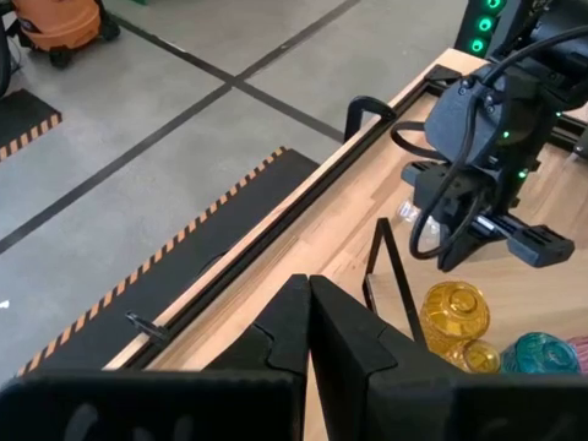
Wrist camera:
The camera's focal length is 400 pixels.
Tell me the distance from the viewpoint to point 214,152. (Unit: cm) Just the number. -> 202
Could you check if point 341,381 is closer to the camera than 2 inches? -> no
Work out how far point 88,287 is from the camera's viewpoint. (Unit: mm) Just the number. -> 1573
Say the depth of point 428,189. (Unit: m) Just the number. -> 0.39
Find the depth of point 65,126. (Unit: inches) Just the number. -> 85
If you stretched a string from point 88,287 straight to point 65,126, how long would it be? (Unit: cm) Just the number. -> 109
